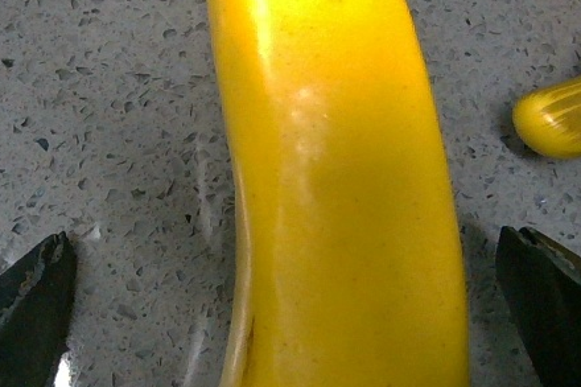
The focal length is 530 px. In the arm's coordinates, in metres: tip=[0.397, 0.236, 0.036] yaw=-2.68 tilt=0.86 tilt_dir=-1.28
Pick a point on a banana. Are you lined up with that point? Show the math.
Banana: pixel (347, 336)
Going straight down, the gripper lands at: (267, 245)
Gap right in the picture ≈ 0.005 m
Gap up in the picture ≈ -0.015 m
Picture right, in the arm's axes = (cos(yaw), sin(yaw)) = (cos(-2.68), sin(-2.68)) = (-0.895, -0.445)
Picture up, in the arm's axes = (-sin(yaw), cos(yaw)) = (0.445, -0.895)
Move = gap right · picture right + gap up · picture up = 0.005 · (-0.895, -0.445) + (-0.015) · (0.445, -0.895) = (-0.011, 0.011) m
Goal = tip + move = (0.397, 0.236) + (-0.011, 0.011) = (0.386, 0.247) m
Length of the move = √((-0.011)² + 0.011²) = 0.016 m
Lined up (within 0.02 m)? 0.016 < 0.02, so yes
